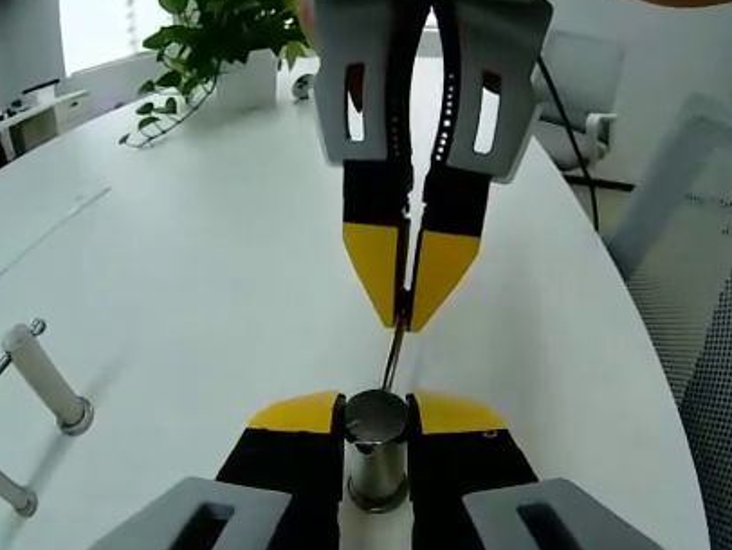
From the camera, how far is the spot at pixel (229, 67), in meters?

Along the camera's viewing axis, the spot at pixel (229, 67) is 0.61 m out.

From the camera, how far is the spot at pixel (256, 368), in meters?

Along the camera's viewing axis, the spot at pixel (256, 368) is 0.20 m out.

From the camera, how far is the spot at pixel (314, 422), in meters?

Along the camera's viewing axis, the spot at pixel (314, 422) is 0.09 m out.

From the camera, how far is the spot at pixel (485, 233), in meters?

Along the camera's viewing axis, the spot at pixel (485, 233) is 0.30 m out.

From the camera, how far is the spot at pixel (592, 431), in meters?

Along the camera's viewing axis, the spot at pixel (592, 431) is 0.15 m out.

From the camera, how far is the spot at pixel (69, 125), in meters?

Along the camera's viewing axis, the spot at pixel (69, 125) is 2.06 m out.

